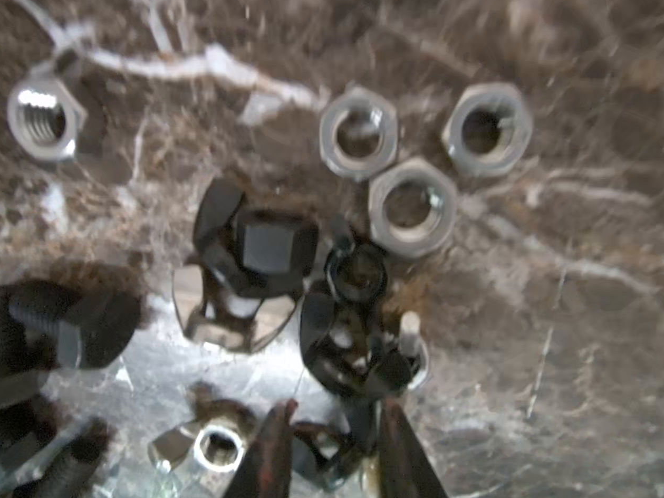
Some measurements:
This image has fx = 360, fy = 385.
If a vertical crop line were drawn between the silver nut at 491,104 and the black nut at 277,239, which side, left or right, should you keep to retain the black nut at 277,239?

left

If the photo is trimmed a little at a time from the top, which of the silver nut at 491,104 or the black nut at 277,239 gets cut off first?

the silver nut

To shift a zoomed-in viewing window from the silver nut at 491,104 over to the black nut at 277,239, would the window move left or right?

left

